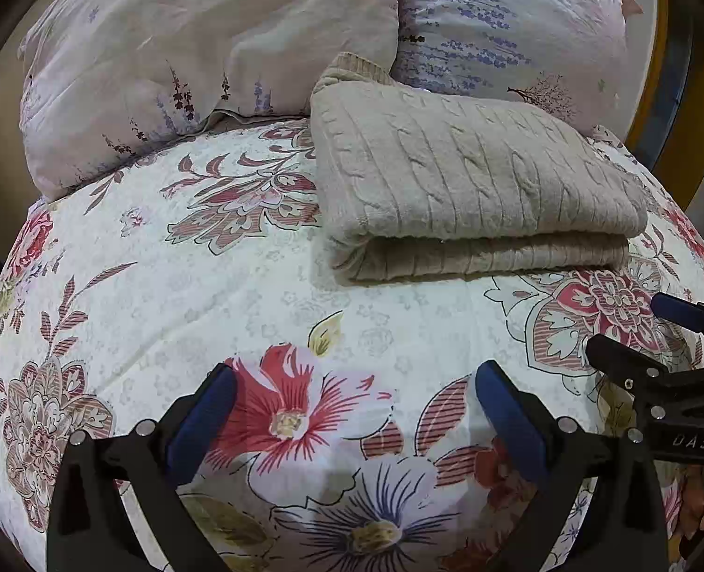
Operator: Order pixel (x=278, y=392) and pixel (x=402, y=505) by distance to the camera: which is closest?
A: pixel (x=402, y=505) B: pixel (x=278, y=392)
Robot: A
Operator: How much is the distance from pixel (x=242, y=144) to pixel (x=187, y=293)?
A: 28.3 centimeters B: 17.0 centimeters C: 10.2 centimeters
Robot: B
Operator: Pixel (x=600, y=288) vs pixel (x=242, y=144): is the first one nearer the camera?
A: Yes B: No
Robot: A
